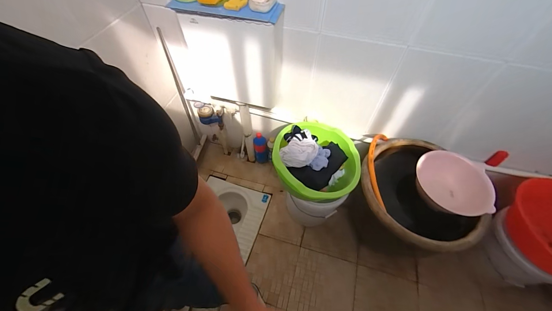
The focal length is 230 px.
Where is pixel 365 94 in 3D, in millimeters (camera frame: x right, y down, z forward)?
(407, -275, 1058)

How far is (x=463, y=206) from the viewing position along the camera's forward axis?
899mm

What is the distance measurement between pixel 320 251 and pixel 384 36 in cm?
122.9

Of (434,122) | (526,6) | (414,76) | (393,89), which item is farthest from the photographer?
(434,122)

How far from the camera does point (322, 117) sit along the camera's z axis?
1262mm

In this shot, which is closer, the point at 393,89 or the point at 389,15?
the point at 389,15

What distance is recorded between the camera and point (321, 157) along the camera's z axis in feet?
3.373

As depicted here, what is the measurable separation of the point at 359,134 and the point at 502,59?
0.612m

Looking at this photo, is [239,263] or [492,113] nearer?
[239,263]

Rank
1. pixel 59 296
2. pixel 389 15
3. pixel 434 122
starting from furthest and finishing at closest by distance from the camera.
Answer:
pixel 434 122, pixel 389 15, pixel 59 296

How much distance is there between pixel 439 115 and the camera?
1027mm

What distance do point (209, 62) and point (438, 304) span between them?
188.4 cm

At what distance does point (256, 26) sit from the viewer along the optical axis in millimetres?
935

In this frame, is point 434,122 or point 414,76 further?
point 434,122

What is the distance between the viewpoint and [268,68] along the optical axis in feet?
3.791

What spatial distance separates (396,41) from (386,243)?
1.190 metres

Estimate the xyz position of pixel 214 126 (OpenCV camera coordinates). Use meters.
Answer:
(-0.441, -0.208, 1.666)

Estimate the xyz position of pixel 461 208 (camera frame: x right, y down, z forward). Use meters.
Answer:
(0.715, 0.203, 0.897)

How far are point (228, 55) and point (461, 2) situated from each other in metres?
0.888

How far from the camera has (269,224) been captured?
1.584 m

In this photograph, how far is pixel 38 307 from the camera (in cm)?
17.3

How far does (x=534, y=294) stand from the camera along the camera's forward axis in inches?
47.96

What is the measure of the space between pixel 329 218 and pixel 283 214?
12.63 inches
